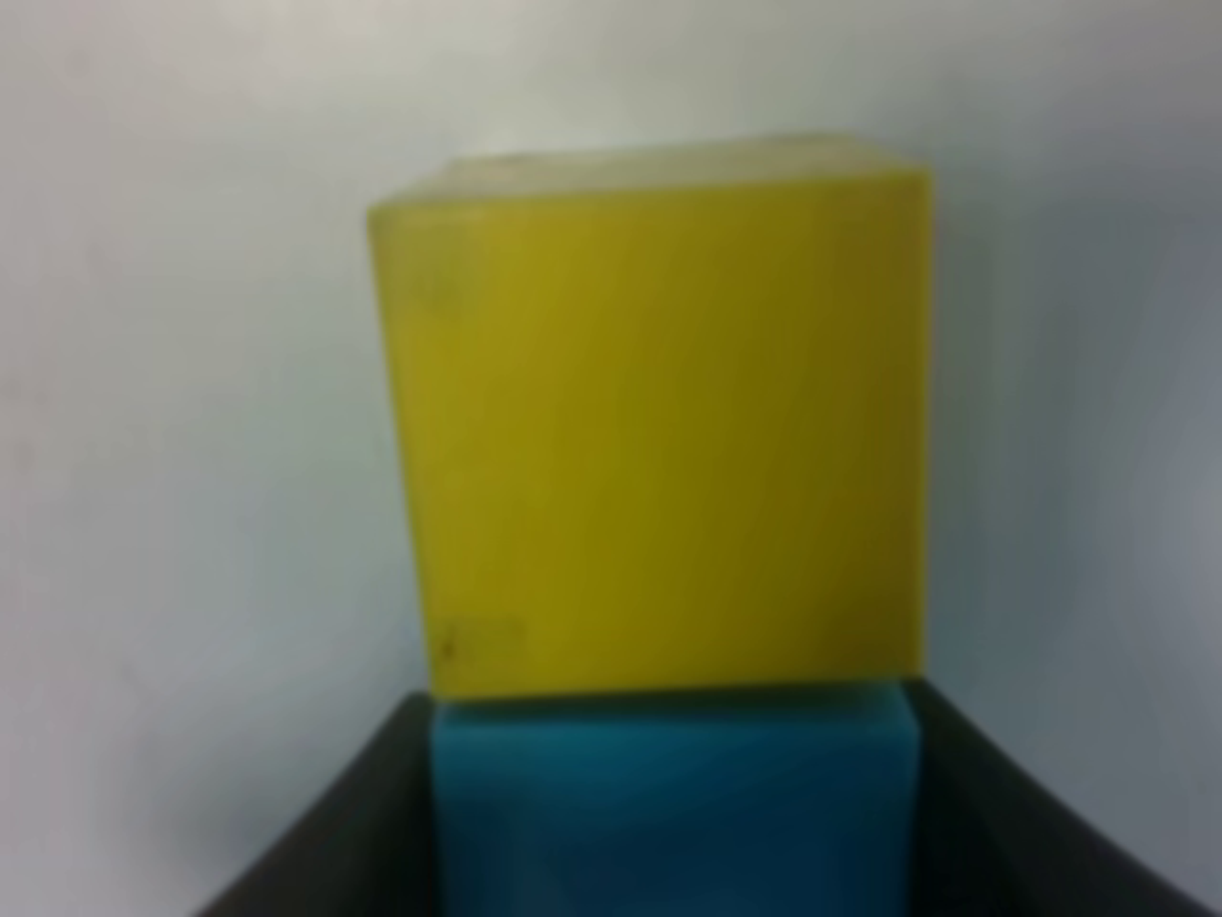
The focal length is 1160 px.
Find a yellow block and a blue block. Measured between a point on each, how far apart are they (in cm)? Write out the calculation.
Yellow block: pixel (659, 409), depth ≈ 8.7 cm
Blue block: pixel (669, 805), depth ≈ 9.9 cm
Gap across the image ≈ 3.3 cm
Depth gap = 9.9 − 8.7 = 1.2 cm
Total distance = √(gap across the image² + depth gap²) = √(3.3² + 1.2²) = 3.5 cm
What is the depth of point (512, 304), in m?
0.085
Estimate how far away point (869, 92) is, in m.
0.118
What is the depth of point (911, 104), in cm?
11.9
